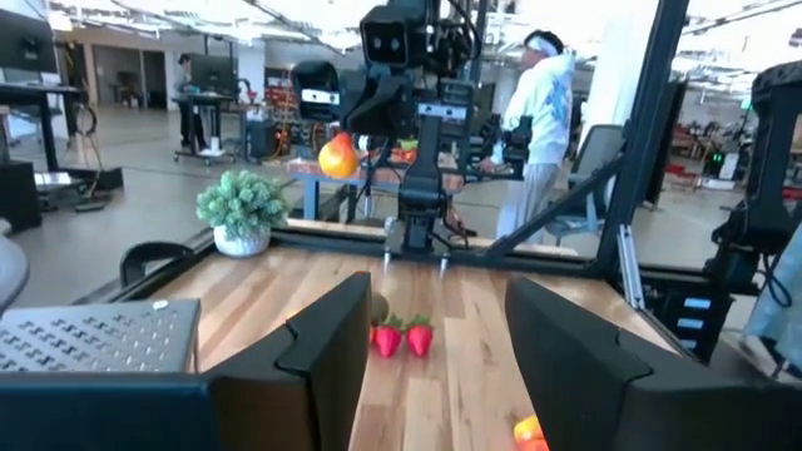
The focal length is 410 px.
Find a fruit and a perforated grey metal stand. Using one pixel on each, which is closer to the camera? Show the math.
Fruit: pixel (419, 327), depth ≈ 50.3 cm
Perforated grey metal stand: pixel (132, 337), depth ≈ 24.8 cm
Depths: 24.8 < 50.3
Closer to the camera: perforated grey metal stand
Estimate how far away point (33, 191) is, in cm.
309.9
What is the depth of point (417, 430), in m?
0.379
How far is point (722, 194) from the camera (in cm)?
511.3
